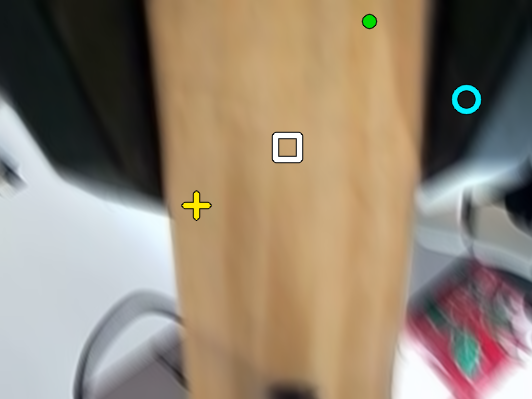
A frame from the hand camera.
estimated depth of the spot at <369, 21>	7.0cm
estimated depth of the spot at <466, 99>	6.6cm
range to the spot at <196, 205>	8.5cm
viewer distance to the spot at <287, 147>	7.9cm
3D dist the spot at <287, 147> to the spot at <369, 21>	2.1cm
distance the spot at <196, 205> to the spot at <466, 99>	4.4cm
